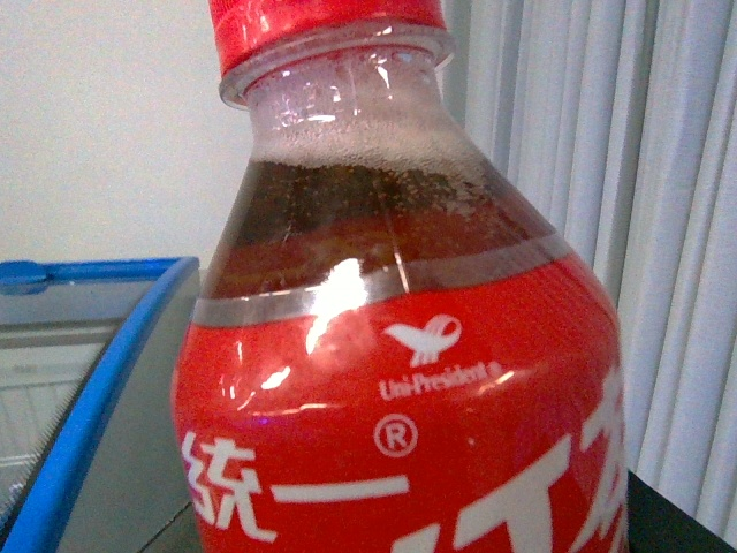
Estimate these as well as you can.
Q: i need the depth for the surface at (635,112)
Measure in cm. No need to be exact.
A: 42
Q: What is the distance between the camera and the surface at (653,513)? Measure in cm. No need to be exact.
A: 7
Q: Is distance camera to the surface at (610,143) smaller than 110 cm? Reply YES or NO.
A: YES
